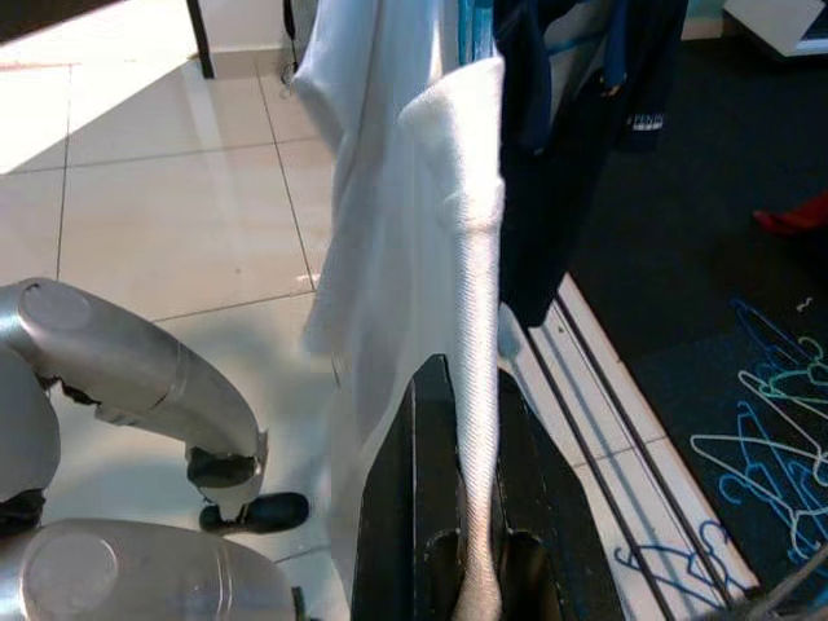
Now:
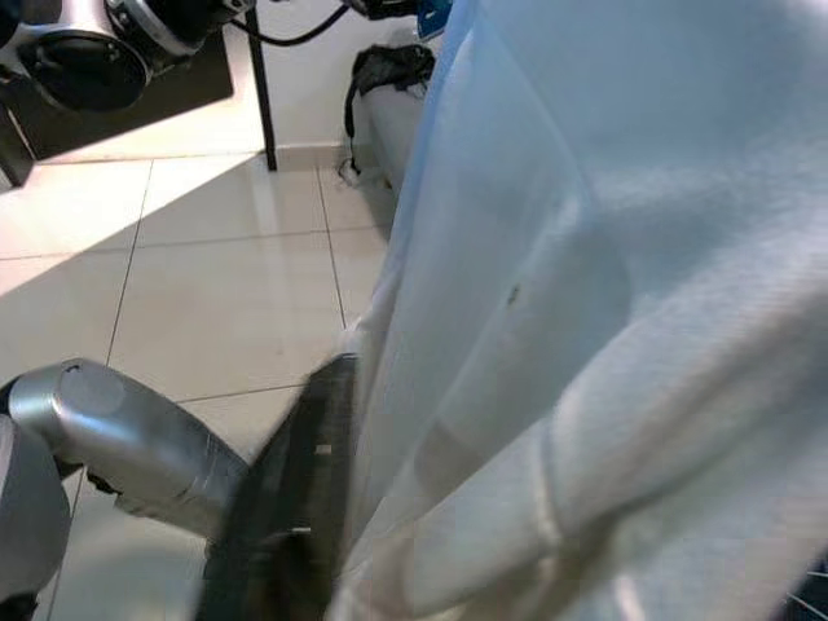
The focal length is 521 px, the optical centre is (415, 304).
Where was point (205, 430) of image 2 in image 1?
[174, 340]
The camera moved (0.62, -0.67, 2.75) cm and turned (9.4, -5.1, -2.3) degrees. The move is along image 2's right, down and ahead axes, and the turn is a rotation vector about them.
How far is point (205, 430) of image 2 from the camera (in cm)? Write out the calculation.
Match in image 1: (174, 340)
Lens distortion: small
Without the rotation = (174, 340) rotated by (-9.4, 5.1, 2.3) degrees = (221, 416)
Shift in x = 221 - 205 = 16 px
Pixels from centre = 221 - 415 = -194 px
Depth = (focal length * move right - pixels from centre * move ahead) / shift = (521 * 0.62 - (-194) * 2.75) / 16 = (323.02 - (-533.5)) / 16 = 856.52 / 16 = 53.5 cm
